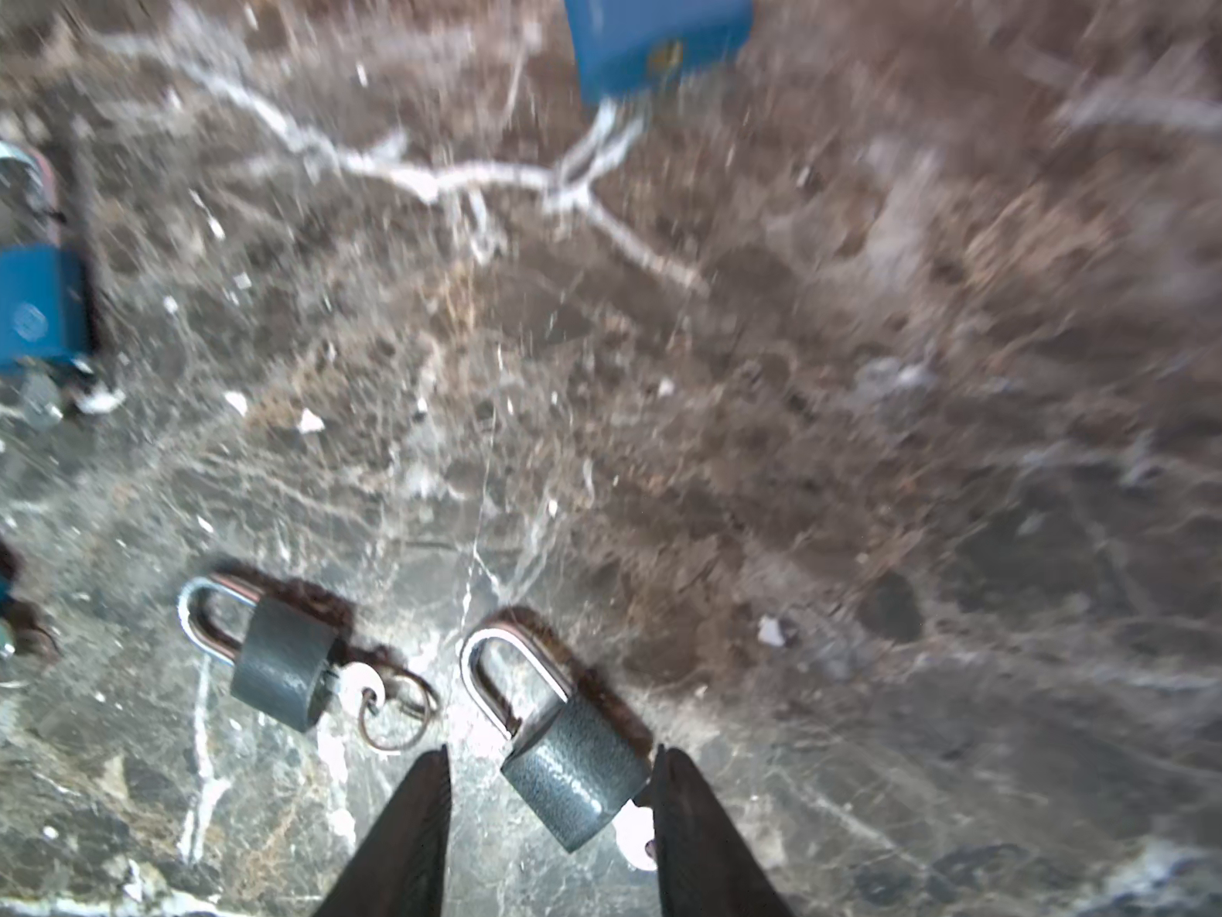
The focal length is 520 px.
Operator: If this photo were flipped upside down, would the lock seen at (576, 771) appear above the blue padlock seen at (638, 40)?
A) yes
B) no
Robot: A)
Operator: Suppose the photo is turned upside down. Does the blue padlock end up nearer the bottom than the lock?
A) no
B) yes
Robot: B)
